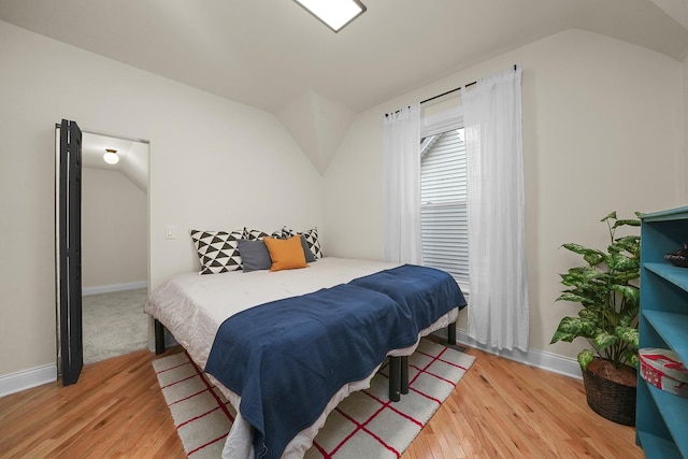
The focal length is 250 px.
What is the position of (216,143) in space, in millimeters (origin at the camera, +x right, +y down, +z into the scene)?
(-1334, -900, 2652)

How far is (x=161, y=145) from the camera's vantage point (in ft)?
7.59

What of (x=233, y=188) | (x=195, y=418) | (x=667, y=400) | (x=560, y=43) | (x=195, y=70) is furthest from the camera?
(x=233, y=188)

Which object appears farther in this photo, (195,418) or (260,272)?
(260,272)

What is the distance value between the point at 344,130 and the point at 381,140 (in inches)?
23.1

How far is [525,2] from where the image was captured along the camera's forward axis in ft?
5.30

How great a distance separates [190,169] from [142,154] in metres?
0.90

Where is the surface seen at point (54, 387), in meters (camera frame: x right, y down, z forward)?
(-1.98, 1.08, 1.73)

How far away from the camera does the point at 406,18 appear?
1.76 meters

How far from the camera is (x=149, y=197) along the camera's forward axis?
2260 millimetres

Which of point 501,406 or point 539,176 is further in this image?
point 539,176

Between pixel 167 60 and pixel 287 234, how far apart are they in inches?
73.9

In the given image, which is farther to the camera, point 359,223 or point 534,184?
point 359,223

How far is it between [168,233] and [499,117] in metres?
3.06

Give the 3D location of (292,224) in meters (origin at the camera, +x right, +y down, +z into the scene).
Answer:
(-0.66, -0.07, 3.29)

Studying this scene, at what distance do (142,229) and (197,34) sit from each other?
3.89 metres

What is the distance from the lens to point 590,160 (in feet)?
5.80

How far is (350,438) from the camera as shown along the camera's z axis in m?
1.28

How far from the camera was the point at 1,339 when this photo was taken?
169 cm

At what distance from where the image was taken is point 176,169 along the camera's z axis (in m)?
2.39

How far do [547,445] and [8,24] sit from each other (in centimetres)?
409

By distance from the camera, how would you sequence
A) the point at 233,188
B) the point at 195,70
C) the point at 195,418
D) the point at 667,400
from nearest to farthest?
the point at 667,400 < the point at 195,418 < the point at 195,70 < the point at 233,188

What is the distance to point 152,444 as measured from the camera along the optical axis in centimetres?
126
